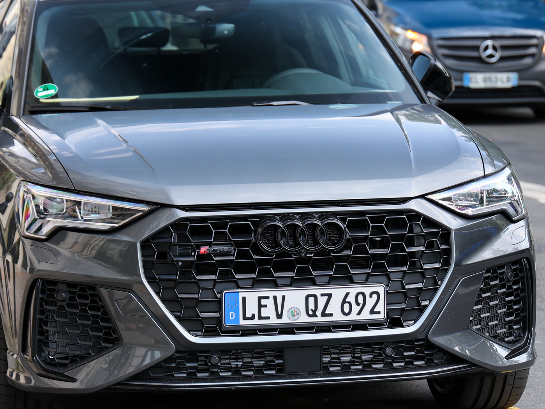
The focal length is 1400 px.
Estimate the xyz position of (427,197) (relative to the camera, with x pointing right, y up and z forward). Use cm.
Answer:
(48, 2, 429)

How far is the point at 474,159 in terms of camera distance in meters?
4.55

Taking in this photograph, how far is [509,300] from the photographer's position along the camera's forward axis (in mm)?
4516

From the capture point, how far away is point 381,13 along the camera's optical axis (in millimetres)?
15716

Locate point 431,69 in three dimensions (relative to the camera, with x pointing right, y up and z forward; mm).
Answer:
(659, 555, 5760)

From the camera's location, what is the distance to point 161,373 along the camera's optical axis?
13.9ft

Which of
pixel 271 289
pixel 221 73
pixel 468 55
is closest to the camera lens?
pixel 271 289

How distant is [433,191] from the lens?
4.30 m

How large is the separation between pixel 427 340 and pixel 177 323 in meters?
0.78

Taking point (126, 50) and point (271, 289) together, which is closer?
point (271, 289)

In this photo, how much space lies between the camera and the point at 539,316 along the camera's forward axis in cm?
652

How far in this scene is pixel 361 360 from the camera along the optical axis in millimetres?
4327

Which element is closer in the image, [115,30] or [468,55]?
[115,30]

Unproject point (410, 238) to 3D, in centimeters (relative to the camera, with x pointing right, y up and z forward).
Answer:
(42, -10, 427)

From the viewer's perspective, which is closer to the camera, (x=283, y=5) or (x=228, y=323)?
(x=228, y=323)

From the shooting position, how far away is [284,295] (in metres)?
4.19

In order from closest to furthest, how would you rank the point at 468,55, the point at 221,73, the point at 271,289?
the point at 271,289 < the point at 221,73 < the point at 468,55

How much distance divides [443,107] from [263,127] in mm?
11491

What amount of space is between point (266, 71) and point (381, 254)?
4.66 ft

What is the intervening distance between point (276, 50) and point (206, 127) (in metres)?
0.95

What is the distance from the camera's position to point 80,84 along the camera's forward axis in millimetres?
5246

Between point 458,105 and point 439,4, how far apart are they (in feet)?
3.79

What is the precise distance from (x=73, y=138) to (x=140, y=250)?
2.20ft
